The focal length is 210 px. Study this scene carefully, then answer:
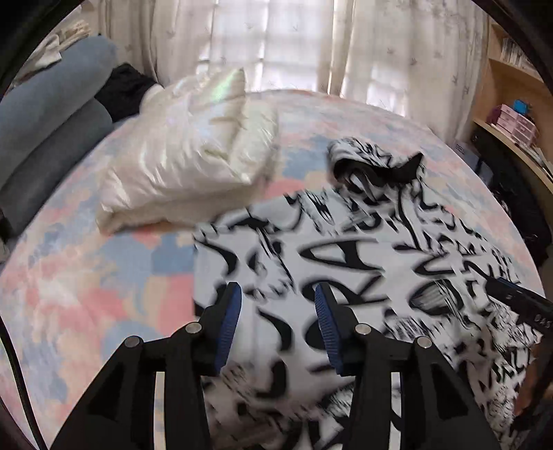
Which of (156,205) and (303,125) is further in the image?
(303,125)

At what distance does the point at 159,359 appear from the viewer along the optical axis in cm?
6.0

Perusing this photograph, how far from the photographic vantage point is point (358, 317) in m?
0.21

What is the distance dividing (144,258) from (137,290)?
2.08 inches

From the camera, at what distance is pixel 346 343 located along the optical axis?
70 mm

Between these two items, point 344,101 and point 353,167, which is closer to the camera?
point 353,167

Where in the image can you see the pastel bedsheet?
(86,294)

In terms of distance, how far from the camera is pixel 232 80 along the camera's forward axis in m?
0.27

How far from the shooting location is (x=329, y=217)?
331mm

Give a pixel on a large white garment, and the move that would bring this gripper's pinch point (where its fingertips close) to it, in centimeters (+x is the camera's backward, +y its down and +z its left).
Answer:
(346, 249), offset (-13.9, -1.4, -9.4)

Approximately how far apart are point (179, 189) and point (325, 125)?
54.9cm

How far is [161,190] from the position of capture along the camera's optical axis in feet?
0.77

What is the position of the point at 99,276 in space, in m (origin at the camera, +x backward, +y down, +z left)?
(-0.224, 0.061, 0.253)

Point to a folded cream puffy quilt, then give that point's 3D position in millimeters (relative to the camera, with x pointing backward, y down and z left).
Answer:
[187,152], at (-222, -95, 103)

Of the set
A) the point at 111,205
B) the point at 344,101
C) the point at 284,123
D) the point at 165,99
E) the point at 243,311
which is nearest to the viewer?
the point at 243,311

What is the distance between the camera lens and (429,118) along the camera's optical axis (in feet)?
2.96

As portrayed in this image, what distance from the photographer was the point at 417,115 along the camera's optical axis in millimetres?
965

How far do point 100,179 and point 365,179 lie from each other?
22.84 inches

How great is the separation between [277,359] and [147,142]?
30.7 cm

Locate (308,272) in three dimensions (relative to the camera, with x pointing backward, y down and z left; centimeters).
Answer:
(-24.6, 4.5, -3.9)
